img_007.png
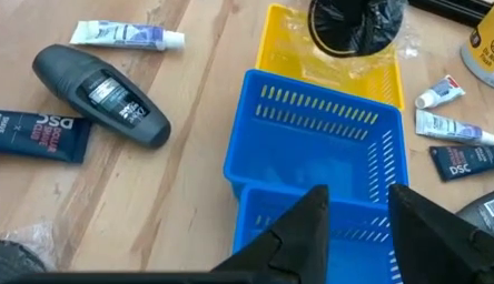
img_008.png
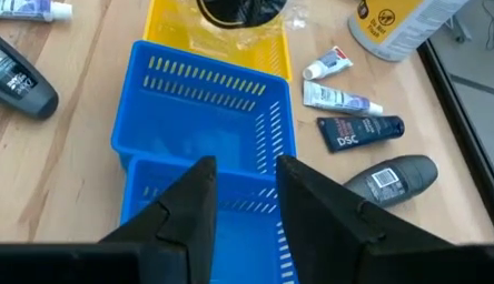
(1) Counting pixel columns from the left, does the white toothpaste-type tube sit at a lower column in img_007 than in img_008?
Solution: no
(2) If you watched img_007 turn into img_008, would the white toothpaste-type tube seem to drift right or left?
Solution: left
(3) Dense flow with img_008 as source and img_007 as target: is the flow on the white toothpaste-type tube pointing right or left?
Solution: right
